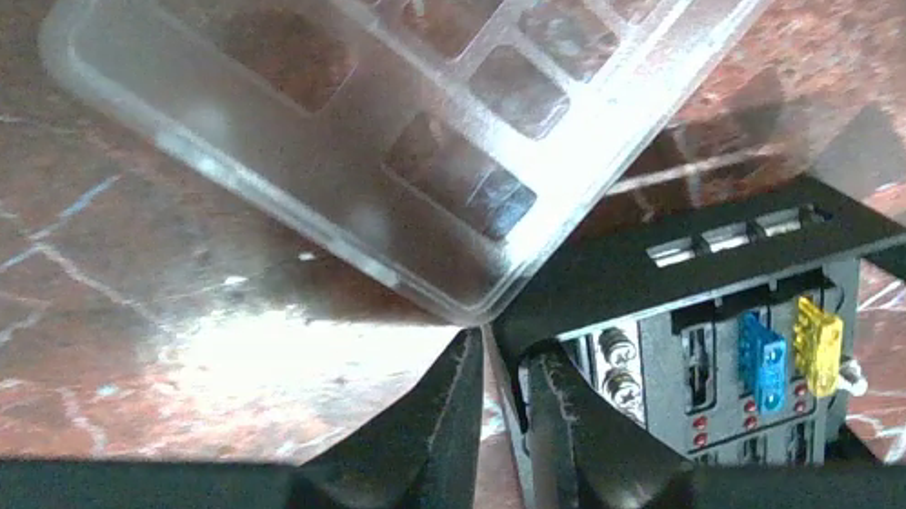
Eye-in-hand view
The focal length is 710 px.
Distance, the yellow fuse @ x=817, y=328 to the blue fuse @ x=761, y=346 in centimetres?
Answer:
1.3cm
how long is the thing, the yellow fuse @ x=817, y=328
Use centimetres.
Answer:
1.8cm
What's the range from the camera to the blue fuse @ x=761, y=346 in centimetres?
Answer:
14.1cm
